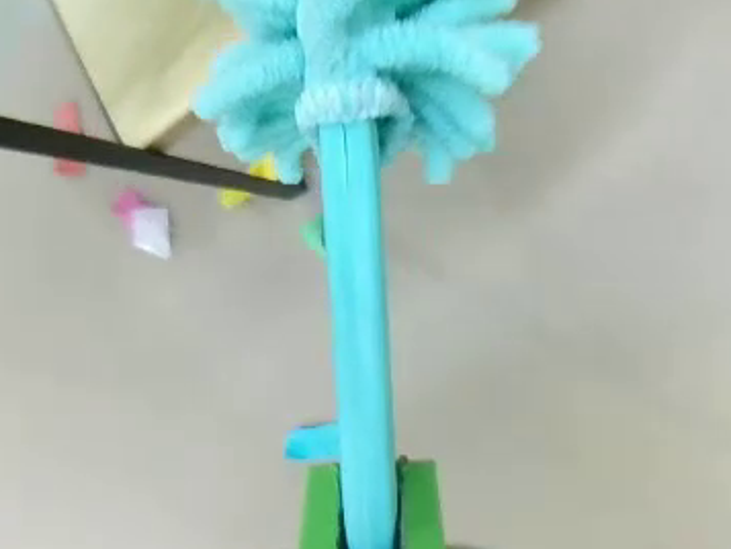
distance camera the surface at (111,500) approx. 444 mm
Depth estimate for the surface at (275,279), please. approx. 408 mm
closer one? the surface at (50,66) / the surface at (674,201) the surface at (674,201)
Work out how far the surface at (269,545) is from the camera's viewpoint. approx. 414 mm
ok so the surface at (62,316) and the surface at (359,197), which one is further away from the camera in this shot the surface at (62,316)
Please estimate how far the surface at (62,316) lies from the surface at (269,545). approx. 195 mm
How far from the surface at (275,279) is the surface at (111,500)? approx. 185 mm
